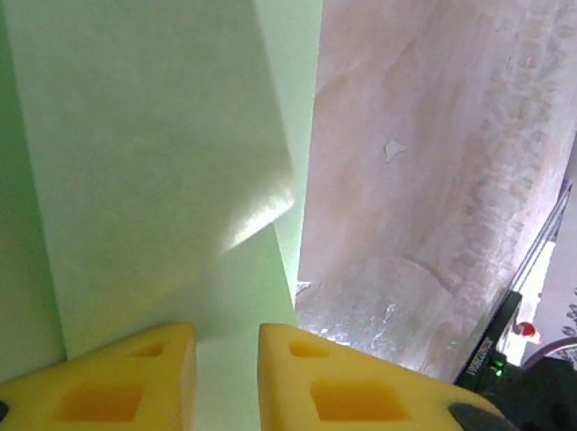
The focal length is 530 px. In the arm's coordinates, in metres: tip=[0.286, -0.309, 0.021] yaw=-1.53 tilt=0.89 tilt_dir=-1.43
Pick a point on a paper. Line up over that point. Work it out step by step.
Paper: at (156, 141)
Where the gripper would land: (204, 336)
Error right in the picture ≈ -0.007 m
Error up in the picture ≈ 0.040 m
Picture right, in the arm's axes = (cos(yaw), sin(yaw)) = (cos(-1.53), sin(-1.53)) = (0.041, -0.999)
Picture up, in the arm's axes = (-sin(yaw), cos(yaw)) = (0.999, 0.041)
Move = error right · picture right + error up · picture up = -0.007 · (0.041, -0.999) + 0.040 · (0.999, 0.041) = (0.040, 0.009) m
New position = tip + move = (0.286, -0.309) + (0.040, 0.009) = (0.326, -0.300) m
Distance to move = √(0.040² + 0.009²) = 0.041 m
Lined up to begin with (within 0.02 m)? 0.041 ≥ 0.02, so no
